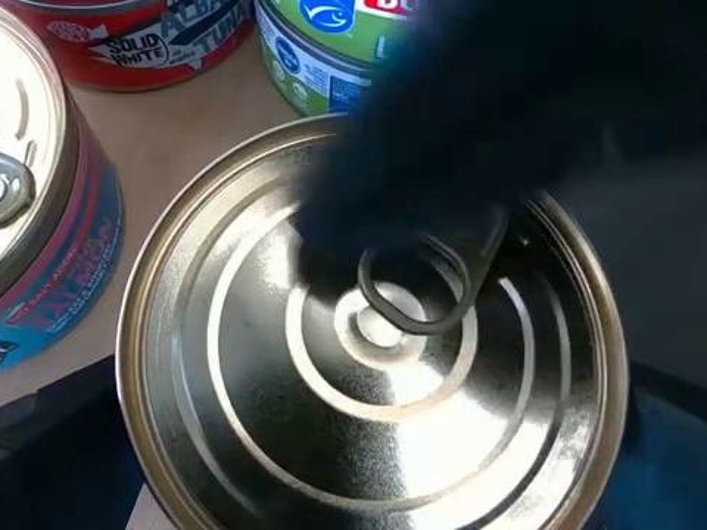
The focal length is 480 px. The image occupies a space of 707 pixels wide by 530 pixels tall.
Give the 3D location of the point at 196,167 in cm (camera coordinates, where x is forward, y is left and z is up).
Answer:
(13.2, 4.5, 2.8)

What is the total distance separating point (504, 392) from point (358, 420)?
27 mm

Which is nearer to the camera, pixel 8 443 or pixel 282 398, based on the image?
pixel 8 443

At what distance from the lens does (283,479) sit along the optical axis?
7.9 centimetres

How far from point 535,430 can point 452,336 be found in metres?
0.021

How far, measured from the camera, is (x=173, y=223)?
0.277 ft

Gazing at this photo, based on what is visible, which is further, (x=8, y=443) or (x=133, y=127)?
(x=133, y=127)

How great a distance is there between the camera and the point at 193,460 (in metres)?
0.074

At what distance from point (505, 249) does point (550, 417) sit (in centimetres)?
3.2

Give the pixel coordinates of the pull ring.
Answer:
(416, 287)

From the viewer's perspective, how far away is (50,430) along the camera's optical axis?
60 mm

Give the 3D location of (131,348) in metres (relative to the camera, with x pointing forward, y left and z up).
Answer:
(0.076, 0.037, -0.014)

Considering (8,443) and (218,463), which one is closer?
(8,443)

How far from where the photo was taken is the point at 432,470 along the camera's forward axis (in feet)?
0.273

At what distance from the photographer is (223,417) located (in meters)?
0.080

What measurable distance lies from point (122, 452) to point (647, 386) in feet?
0.288

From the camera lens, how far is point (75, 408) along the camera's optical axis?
6.6cm

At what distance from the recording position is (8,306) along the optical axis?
0.086 metres
